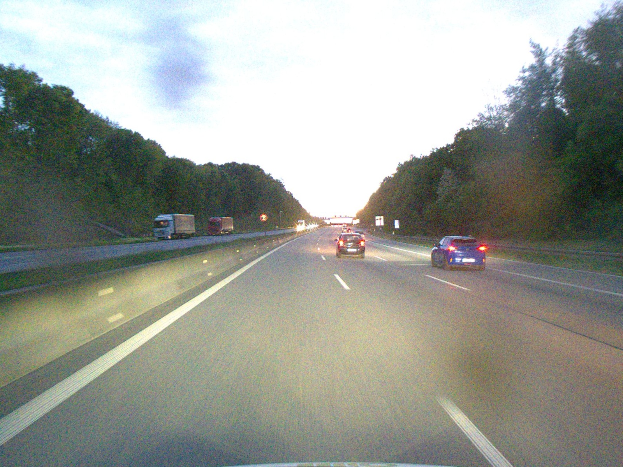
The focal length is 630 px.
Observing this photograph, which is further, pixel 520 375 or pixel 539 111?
pixel 539 111

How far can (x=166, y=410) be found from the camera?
218 inches

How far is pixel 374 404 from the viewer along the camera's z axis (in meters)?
5.63

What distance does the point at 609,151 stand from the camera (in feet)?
180

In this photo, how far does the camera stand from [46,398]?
226 inches

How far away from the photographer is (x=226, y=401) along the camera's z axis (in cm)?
580

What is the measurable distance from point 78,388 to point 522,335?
21.6 feet

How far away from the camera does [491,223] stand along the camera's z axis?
7261 cm

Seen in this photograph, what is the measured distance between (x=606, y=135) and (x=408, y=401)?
54.0 meters

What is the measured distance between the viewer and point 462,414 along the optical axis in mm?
5431

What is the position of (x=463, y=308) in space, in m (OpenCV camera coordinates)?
(3.21, 1.49, 13.23)

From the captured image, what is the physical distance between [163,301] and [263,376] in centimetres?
692

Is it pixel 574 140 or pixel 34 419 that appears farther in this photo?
pixel 574 140

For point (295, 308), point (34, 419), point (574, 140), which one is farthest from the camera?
point (574, 140)

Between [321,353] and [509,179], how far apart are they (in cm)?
6879

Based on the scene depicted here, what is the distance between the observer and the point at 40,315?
734 centimetres

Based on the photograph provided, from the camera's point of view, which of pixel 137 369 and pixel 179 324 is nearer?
pixel 137 369

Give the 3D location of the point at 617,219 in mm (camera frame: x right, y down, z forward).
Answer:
(23437, -997, 48020)

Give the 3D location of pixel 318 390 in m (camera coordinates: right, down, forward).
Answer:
(0.07, 1.46, 6.18)

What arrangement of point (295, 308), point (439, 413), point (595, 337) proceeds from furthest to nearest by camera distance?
point (295, 308) > point (595, 337) > point (439, 413)

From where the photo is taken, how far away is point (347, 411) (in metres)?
5.60

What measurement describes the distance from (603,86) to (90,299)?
61.4 meters

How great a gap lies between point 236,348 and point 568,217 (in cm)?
5077
